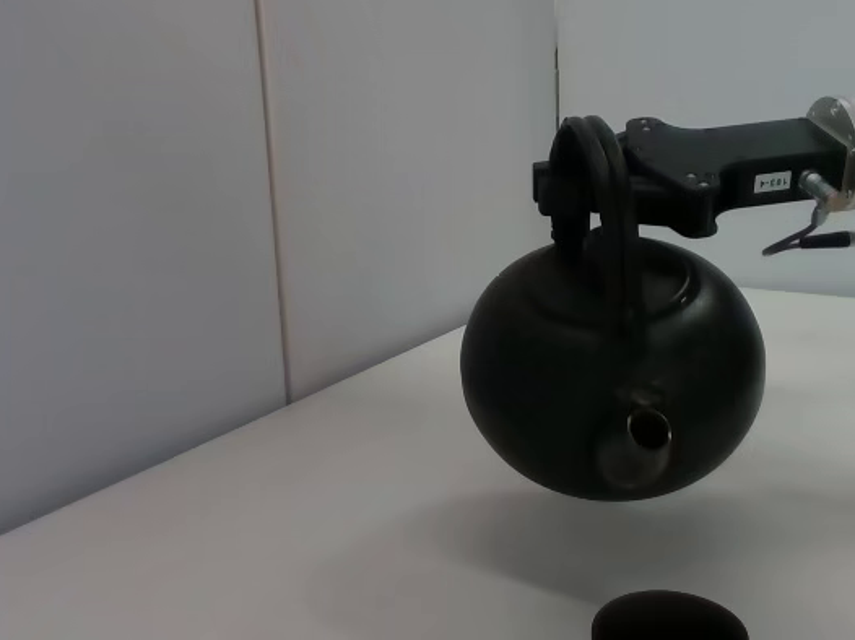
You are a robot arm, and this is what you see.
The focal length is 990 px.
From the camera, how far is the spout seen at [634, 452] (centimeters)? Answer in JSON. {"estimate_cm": 36.0}
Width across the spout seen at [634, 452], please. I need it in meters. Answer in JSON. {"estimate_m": 0.032}
